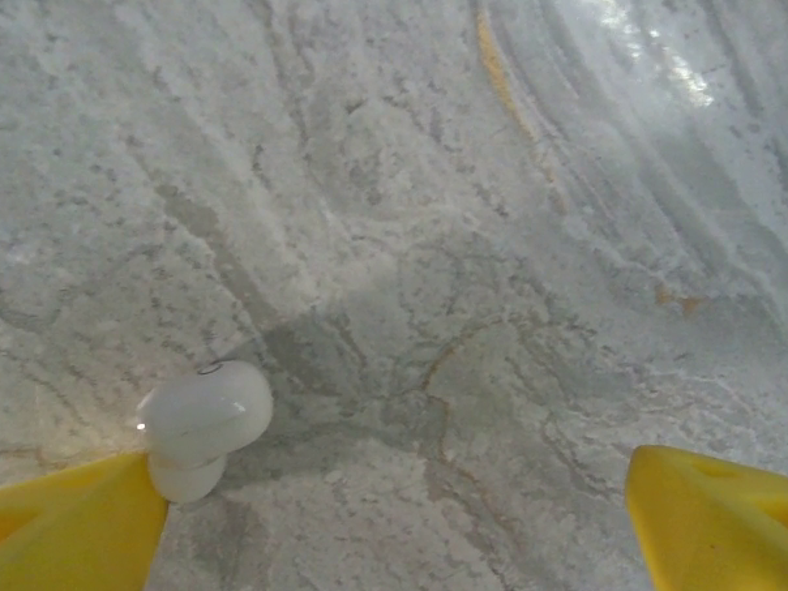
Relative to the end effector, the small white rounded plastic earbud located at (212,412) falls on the left.
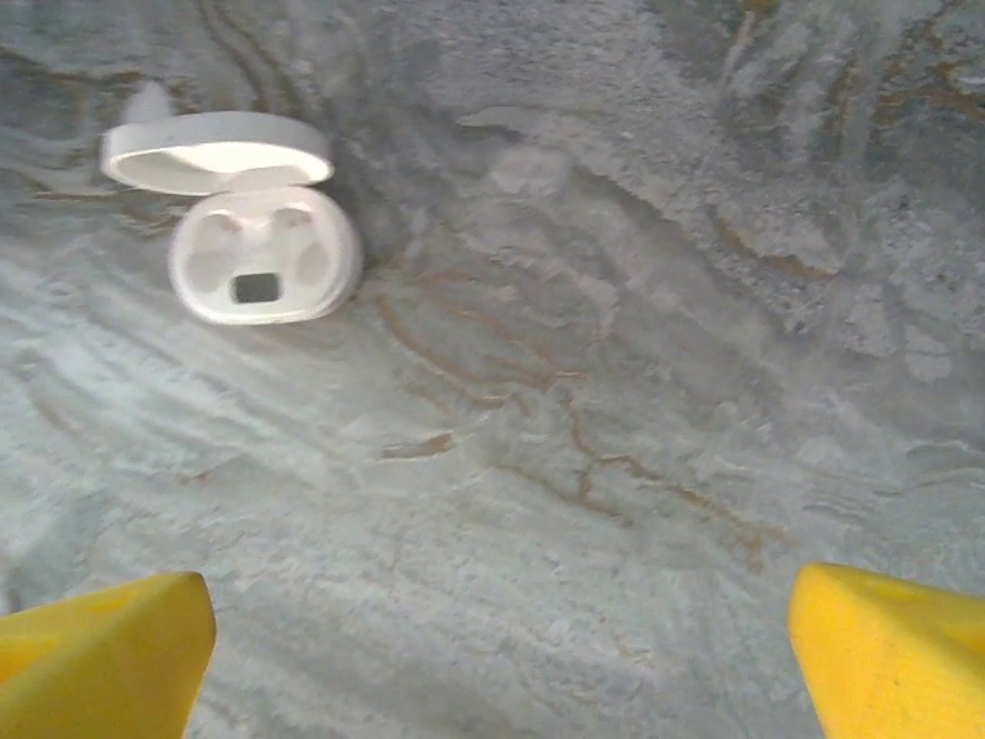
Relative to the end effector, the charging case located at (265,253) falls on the left.
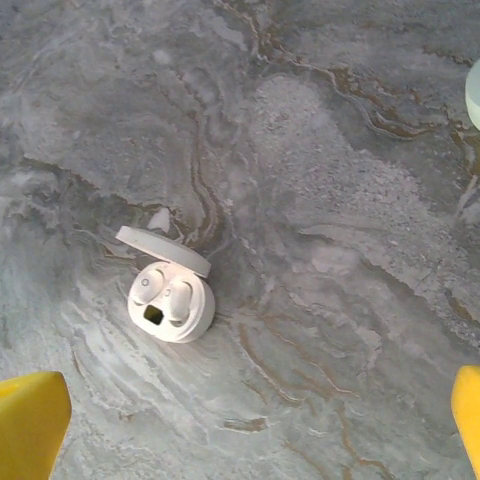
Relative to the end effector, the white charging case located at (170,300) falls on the left.
